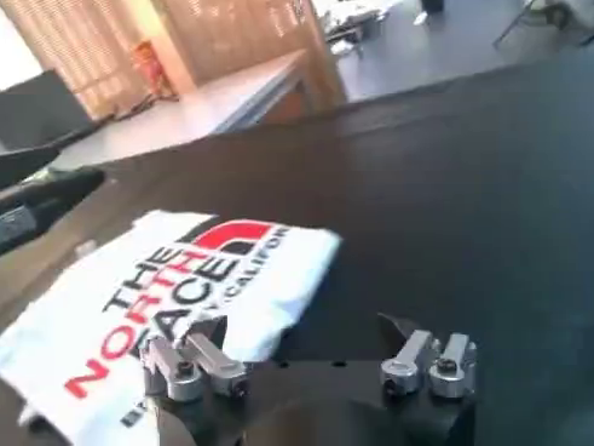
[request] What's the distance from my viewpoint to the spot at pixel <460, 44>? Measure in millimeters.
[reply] 3406 mm
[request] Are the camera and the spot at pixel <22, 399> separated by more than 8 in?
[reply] yep
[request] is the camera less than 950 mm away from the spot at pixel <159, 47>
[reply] nope
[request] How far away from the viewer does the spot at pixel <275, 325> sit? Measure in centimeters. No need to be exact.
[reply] 27 cm
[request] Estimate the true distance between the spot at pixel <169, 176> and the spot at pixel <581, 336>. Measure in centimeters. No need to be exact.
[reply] 61 cm
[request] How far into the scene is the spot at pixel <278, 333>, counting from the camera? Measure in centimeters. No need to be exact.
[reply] 27 cm
